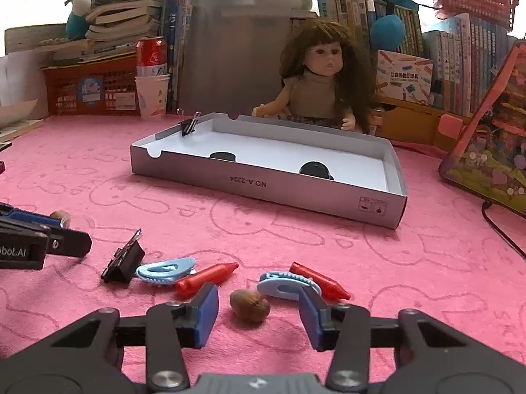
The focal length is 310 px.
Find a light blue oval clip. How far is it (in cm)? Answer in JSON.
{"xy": [274, 284], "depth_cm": 18.6}
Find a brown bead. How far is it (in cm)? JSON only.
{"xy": [249, 306], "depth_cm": 16.9}
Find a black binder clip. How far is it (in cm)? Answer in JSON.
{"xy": [127, 258], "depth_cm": 19.5}
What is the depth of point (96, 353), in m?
0.061
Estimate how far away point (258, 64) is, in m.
0.592
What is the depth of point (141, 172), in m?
0.341
